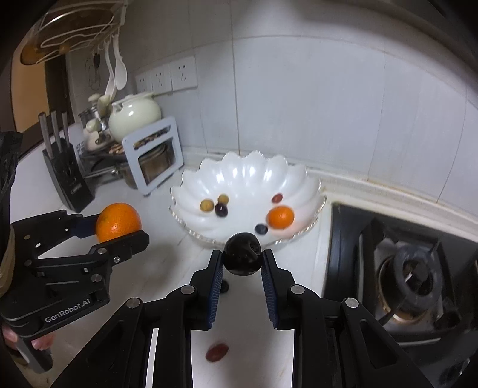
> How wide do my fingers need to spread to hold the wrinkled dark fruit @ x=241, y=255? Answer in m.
The width of the wrinkled dark fruit @ x=241, y=255 is 0.024 m.
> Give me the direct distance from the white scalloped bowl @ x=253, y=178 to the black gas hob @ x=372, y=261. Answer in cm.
The black gas hob @ x=372, y=261 lies at a distance from the white scalloped bowl @ x=253, y=178 of about 31.2 cm.
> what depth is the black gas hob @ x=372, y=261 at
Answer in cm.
The distance between the lens and the black gas hob @ x=372, y=261 is 20.4 cm.
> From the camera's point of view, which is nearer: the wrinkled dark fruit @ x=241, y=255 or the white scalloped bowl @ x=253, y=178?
In the comparison between the wrinkled dark fruit @ x=241, y=255 and the white scalloped bowl @ x=253, y=178, the closer to the camera is the wrinkled dark fruit.
